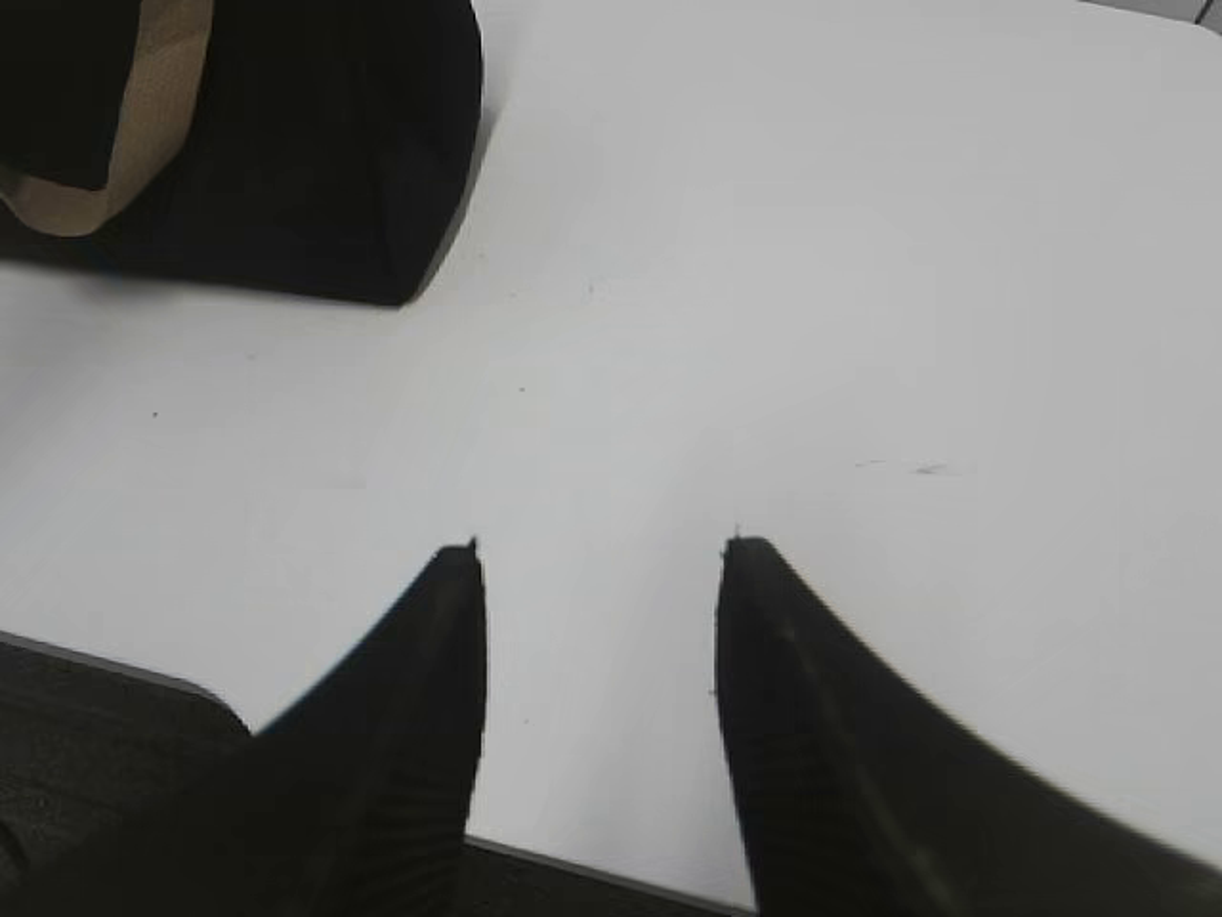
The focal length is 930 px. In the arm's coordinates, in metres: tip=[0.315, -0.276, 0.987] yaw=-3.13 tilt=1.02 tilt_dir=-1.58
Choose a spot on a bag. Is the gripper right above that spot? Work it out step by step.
Bag: pixel (273, 144)
Going straight down, the gripper lands at: (578, 876)
Error right in the image ≈ -0.120 m
Error up in the image ≈ 0.251 m
Image right, in the arm's axes = (cos(yaw), sin(yaw)) = (cos(-3.13), sin(-3.13)) = (-1.000, -0.012)
Image up, in the arm's axes = (-sin(yaw), cos(yaw)) = (0.012, -1.000)
Move = error right × image right + error up × image up = -0.120 × (-1.000, -0.012) + 0.251 × (0.012, -1.000) = (0.123, -0.250) m
New position = tip + move = (0.315, -0.276) + (0.123, -0.250) = (0.438, -0.526) m
Length of the move = √(0.123² + (-0.250)²) = 0.279 m
Lined up (within 0.02 m)? 0.279 ≥ 0.02, so no
